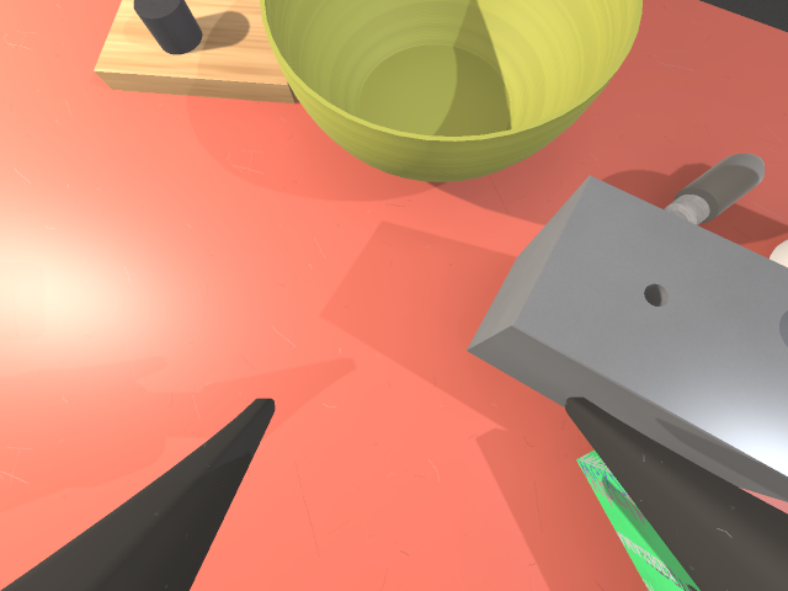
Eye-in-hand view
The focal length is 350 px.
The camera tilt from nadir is 15°.
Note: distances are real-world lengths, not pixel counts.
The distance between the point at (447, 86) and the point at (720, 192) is 6.2 inches.
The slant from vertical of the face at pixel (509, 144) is 2°.
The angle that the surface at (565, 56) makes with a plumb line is 31°.
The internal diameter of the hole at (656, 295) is 0.3 inches.
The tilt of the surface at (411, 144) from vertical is 1°.
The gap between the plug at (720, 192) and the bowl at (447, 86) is 2.9 inches.
